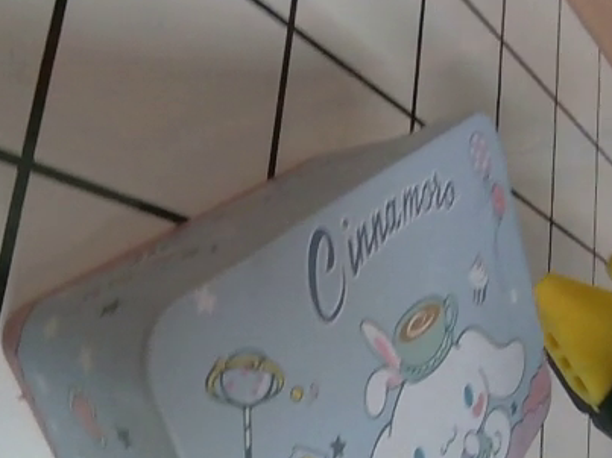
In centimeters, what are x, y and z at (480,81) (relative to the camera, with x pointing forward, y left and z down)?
(40.8, -11.1, -9.4)

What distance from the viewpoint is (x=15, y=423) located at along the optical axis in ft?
0.52

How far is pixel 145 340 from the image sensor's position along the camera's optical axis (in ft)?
0.37

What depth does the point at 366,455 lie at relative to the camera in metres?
0.16

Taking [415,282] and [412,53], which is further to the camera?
[412,53]

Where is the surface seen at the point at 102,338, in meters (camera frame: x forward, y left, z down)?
(0.124, 0.044, 0.024)

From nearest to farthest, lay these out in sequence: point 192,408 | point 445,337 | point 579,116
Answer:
point 192,408 → point 445,337 → point 579,116

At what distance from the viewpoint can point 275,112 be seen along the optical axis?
25.5 centimetres

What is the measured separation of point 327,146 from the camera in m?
0.28

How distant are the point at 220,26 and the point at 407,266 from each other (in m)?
0.12

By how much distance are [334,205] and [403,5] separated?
0.22 meters

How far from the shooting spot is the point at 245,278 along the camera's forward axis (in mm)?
132

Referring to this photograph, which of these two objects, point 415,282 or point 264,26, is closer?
point 415,282

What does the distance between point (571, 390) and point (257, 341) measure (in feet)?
0.77

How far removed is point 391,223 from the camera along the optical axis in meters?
0.17

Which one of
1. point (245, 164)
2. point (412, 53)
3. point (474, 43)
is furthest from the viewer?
point (474, 43)

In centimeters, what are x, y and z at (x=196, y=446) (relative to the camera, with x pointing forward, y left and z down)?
(11.8, 2.2, 4.4)

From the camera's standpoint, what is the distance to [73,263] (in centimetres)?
17.9

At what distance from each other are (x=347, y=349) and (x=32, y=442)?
95 millimetres

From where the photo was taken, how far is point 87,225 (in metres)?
0.18

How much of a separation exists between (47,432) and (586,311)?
0.25 metres

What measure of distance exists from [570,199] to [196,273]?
455 mm

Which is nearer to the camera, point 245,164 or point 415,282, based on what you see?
point 415,282
